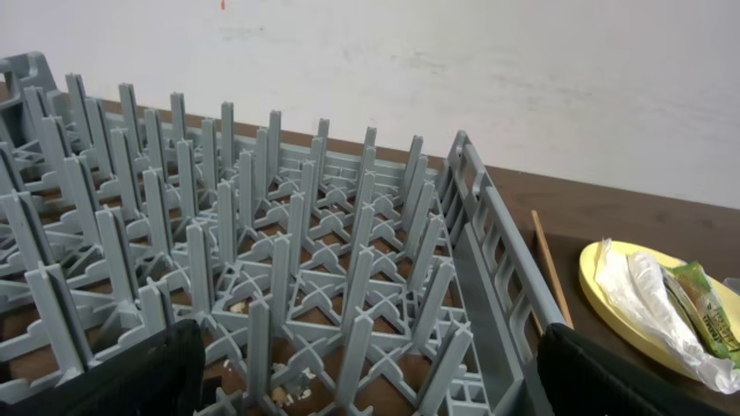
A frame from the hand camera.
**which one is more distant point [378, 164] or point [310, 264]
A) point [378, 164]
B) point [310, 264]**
A)

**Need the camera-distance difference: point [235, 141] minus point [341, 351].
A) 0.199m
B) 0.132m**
A)

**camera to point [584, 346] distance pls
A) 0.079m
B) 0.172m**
A)

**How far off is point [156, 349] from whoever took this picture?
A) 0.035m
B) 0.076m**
B)

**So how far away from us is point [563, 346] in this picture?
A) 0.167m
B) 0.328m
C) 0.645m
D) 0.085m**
D)

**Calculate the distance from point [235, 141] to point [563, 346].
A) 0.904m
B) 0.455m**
B)

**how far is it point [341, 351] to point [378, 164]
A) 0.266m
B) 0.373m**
A)

